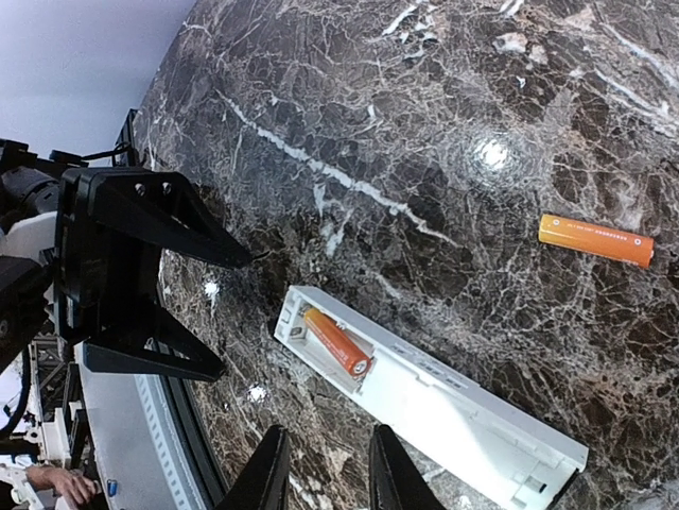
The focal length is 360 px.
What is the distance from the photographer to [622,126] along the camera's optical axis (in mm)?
101

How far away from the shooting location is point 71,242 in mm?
146

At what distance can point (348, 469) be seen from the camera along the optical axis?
169mm

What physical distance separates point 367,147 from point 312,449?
16.9 centimetres

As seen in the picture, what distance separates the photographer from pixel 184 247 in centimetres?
15.3

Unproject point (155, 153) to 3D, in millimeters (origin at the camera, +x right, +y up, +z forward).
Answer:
(-219, 128, 409)

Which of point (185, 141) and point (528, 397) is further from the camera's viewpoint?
point (185, 141)

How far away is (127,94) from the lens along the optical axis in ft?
1.717

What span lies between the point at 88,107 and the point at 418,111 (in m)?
0.609

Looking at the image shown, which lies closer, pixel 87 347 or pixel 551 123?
pixel 551 123

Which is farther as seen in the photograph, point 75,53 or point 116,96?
point 116,96

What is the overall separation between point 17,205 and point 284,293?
183 millimetres

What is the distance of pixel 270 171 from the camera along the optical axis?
9.37 inches

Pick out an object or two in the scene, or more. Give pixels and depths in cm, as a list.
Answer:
- remote (446,417): 11.7 cm

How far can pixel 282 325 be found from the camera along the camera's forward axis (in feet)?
0.591

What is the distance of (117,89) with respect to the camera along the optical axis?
0.510m

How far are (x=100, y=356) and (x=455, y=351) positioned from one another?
17.6cm

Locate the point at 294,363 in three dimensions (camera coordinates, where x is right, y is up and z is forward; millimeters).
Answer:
(-20, -62, 203)
